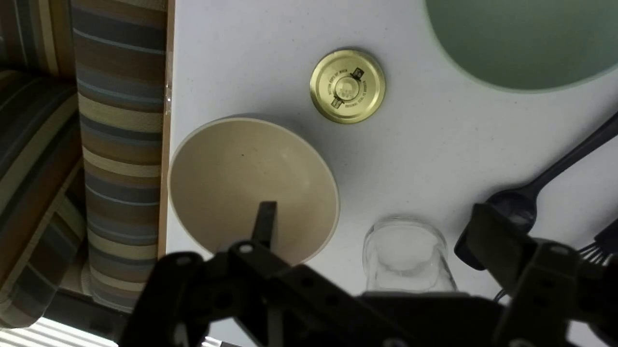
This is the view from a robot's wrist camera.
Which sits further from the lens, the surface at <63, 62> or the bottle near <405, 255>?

The surface at <63, 62> sits farther back.

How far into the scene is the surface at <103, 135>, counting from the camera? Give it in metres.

0.446 m or so.

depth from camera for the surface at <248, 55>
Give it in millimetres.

Its depth is about 321 mm.

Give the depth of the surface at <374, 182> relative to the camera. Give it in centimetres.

About 35.6 cm from the camera.

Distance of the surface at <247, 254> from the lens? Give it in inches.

4.4 in from the camera.

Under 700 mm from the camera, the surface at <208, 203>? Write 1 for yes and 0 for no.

1

